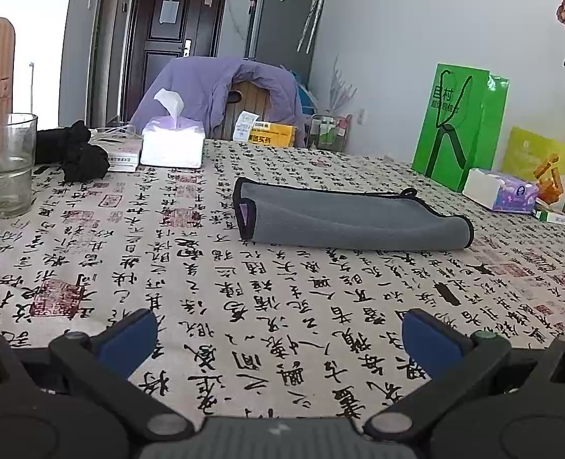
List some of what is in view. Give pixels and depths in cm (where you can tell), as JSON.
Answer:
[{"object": "towel", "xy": [350, 223]}, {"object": "calligraphy-print tablecloth", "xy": [231, 302], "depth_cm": 30.4}, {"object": "clear glass", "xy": [3, 163]}]

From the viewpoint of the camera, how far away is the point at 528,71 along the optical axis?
0.919 meters

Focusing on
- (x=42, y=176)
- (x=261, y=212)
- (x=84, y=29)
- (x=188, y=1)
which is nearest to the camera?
(x=261, y=212)

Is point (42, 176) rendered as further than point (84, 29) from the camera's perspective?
No

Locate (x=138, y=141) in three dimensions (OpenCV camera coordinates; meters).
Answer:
(-0.256, -0.155, 0.637)

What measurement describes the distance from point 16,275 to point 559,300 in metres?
0.580

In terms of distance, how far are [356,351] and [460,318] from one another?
4.90 inches

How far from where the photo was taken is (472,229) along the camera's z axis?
461 mm

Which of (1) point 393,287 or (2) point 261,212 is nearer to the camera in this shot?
(1) point 393,287

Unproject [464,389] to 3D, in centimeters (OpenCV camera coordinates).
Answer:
(3.7, 3.3, 6.8)

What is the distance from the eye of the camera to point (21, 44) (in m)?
2.127

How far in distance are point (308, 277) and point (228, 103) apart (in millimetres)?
1004

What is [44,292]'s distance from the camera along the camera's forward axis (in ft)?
0.851

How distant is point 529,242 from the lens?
1.821 feet

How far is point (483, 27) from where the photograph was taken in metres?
1.105

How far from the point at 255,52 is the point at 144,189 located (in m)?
2.963

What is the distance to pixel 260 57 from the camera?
310.2 centimetres

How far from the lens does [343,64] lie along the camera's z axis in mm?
2458
